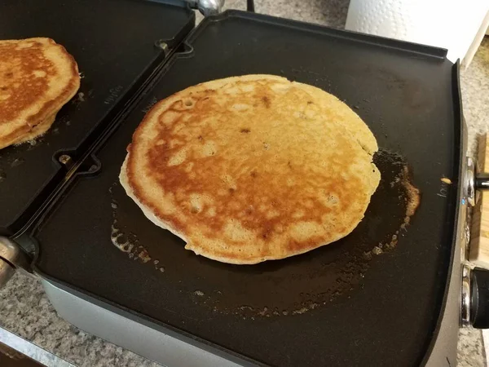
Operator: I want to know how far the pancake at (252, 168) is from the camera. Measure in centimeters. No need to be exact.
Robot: 42 cm
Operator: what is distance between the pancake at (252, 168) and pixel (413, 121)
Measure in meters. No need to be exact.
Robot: 0.12 m
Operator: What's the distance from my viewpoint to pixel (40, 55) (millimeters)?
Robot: 487 mm
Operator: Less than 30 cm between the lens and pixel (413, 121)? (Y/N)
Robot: N
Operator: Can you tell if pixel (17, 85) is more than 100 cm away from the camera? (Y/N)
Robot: N
